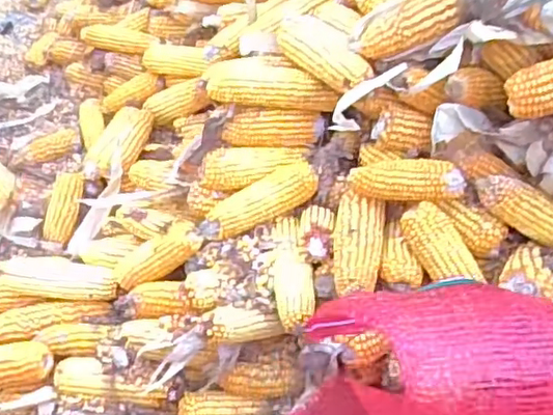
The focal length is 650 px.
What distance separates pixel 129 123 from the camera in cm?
105.0

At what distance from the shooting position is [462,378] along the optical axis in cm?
46.4

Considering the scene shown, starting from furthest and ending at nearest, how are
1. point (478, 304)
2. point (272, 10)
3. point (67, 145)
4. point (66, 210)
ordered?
point (67, 145) > point (66, 210) > point (272, 10) > point (478, 304)

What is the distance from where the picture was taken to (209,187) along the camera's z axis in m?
0.78

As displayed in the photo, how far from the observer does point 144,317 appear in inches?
30.98

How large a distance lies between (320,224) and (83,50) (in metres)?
0.69

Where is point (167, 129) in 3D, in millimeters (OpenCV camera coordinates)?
(-184, -132, 1091)

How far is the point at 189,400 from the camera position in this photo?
0.76 m

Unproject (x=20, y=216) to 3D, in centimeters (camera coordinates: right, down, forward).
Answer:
(-39.3, 1.3, 98.5)

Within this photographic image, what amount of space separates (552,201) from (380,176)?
0.17 metres

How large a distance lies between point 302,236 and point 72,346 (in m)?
0.33

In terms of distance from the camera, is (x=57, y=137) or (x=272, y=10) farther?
(x=57, y=137)

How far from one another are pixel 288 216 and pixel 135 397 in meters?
0.28

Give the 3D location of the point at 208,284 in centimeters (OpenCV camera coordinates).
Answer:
(-7.7, 8.7, 73.1)

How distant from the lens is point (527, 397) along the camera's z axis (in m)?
0.47

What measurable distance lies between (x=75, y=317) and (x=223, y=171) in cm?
27.8

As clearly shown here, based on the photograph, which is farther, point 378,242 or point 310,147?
point 310,147

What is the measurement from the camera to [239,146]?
77.9 centimetres

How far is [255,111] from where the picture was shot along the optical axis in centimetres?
76.6

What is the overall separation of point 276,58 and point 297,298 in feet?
0.96

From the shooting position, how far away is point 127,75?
1116 millimetres

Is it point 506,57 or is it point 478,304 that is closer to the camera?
point 478,304

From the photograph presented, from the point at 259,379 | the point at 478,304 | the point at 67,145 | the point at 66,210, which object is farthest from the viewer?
the point at 67,145
